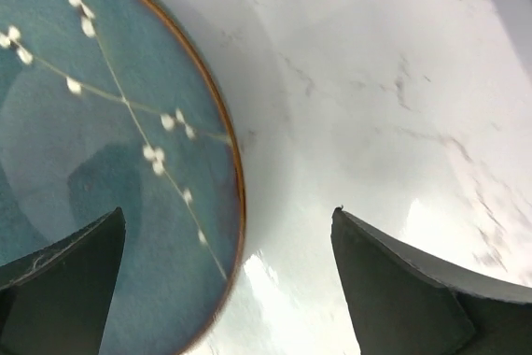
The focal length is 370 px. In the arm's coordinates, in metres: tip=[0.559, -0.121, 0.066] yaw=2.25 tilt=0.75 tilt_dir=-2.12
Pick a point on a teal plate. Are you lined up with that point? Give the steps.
Teal plate: pixel (78, 106)
Spot straight below the gripper: (234, 212)
Error right in the image ≈ -0.087 m
Error up in the image ≈ 0.046 m
Image right, in the arm's axes = (cos(yaw), sin(yaw)) = (cos(2.25), sin(2.25)) = (-0.628, 0.778)
Image up, in the arm's axes = (-sin(yaw), cos(yaw)) = (-0.778, -0.628)
Move = error right * image right + error up * image up = -0.087 * (-0.628, 0.778) + 0.046 * (-0.778, -0.628) = (0.019, -0.097) m
New position = tip + move = (0.559, -0.121) + (0.019, -0.097) = (0.578, -0.218) m
Length of the move = sqrt(0.019^2 + (-0.097)^2) = 0.099 m
Lined up (within 0.02 m)? 0.099 >= 0.02, so no
